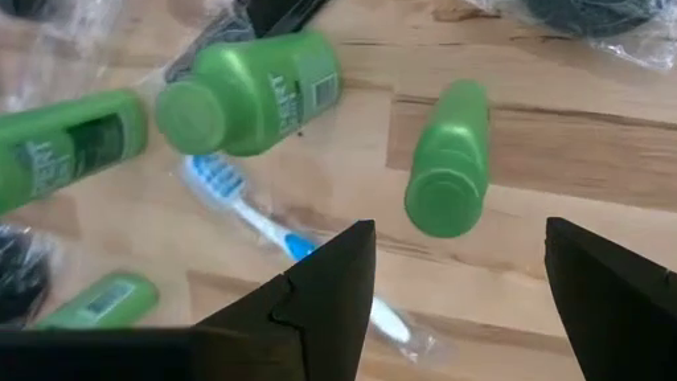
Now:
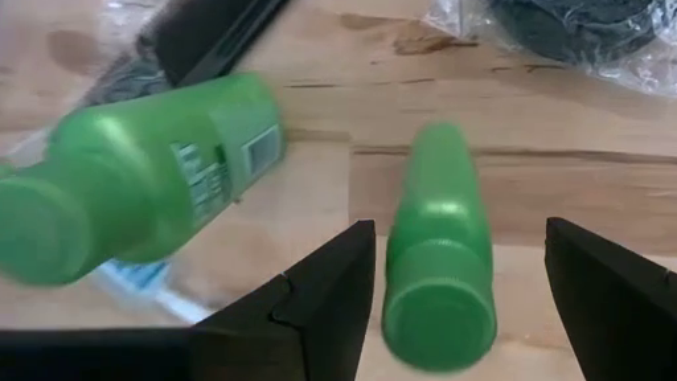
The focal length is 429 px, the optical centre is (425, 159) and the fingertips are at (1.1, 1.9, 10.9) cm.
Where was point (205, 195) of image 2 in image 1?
[287, 114]
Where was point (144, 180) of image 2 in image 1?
[252, 95]
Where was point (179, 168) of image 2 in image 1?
[272, 91]
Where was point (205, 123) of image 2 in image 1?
[290, 62]
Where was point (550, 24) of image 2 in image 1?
[561, 2]
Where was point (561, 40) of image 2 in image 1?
[569, 16]
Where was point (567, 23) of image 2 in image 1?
[575, 2]
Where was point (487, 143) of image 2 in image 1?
[504, 100]
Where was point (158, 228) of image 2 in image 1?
[257, 131]
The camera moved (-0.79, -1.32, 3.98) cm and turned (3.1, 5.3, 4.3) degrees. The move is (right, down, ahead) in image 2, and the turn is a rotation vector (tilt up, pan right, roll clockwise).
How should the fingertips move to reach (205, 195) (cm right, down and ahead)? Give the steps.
Match in image 1: (287, 114)
Lens distortion: small
Corrected for the turn = (287, 114) rotated by (-3.1, -5.3, -4.3) degrees = (240, 148)
Parallax in y = 148 - 195 = -47 px
Pixels from centre = 148 - 159 = -11 px
Depth = (focal length · move down - pixels from centre · move ahead) / parallax = (429 · (-1.32) - (-11) · 3.98) / (-47) = (-566.28 - (-43.78)) / (-47) = -522.5 / (-47) = 11.1 cm
Right of the camera = (x - centre x) · depth / focal length = (205 - 425) · 11.1 / 429 = -5.7 cm
Down from the camera = (y - centre y) · depth / focal length = (195 - 159) · 11.1 / 429 = 0.9 cm
From the fingertips = (right, down, depth) - fingertips = (-5.7, 0.9, 11.1) - (1.1, 1.9, 10.9) = (-6.8, -1.0, 0.2) cm
Between the fingers? no
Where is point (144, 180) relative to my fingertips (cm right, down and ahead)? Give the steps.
Match in image 1: (252, 95)
Lens distortion: small
Corrected for the turn = (252, 95) rotated by (-3.1, -5.3, -4.3) degrees = (201, 131)
Parallax in x = 201 - 144 = 57 px
Pixels from centre = 201 - 425 = -224 px
Depth = (focal length · move right - pixels from centre · move ahead) / parallax = (429 · (-0.79) - (-224) · 3.98) / 57 = (-338.91 - (-891.52)) / 57 = 552.61 / 57 = 9.7 cm
Right of the camera = (x - centre x) · depth / focal length = (144 - 425) · 9.7 / 429 = -6.4 cm
Down from the camera = (y - centre y) · depth / focal length = (180 - 159) · 9.7 / 429 = 0.5 cm
From the fingertips = (right, down, depth) - fingertips = (-6.4, 0.5, 9.7) - (1.1, 1.9, 10.9) = (-7.5, -1.4, -1.2) cm
Between the fingers? no
